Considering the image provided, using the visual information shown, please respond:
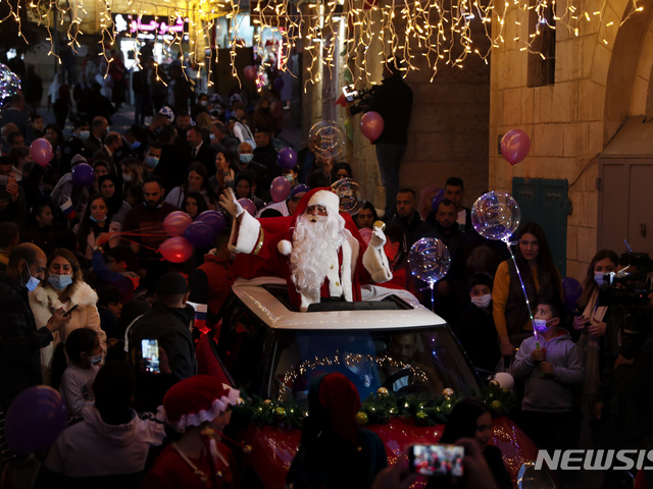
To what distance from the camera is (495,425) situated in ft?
16.9

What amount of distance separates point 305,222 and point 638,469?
3.27 meters

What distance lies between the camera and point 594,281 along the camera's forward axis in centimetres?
706

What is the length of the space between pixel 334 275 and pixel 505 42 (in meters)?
6.75

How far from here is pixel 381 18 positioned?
49.7 feet

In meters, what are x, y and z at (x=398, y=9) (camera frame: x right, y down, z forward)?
(1.23, -4.01, 14.55)

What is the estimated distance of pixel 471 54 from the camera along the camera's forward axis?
14.1 meters

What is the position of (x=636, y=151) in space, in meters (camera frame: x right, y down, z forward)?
(3.38, -1.02, 9.33)

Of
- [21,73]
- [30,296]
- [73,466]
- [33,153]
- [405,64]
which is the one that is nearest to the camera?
[73,466]

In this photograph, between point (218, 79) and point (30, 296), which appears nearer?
point (30, 296)

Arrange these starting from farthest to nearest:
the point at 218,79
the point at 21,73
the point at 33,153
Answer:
1. the point at 218,79
2. the point at 21,73
3. the point at 33,153

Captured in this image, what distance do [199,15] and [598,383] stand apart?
18.7m

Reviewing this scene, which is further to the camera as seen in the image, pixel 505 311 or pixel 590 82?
pixel 590 82

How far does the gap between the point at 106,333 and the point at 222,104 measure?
1924 cm

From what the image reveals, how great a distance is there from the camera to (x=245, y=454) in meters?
5.14

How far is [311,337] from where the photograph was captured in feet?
17.6

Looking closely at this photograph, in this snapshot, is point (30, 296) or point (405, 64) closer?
point (30, 296)

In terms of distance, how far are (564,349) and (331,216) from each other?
2.08m

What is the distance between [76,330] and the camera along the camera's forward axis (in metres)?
5.77

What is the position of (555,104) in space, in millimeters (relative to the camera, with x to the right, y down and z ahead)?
(2885, -1767, 10755)

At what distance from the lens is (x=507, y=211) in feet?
24.1

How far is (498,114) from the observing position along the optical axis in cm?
1223

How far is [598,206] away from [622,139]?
82 centimetres
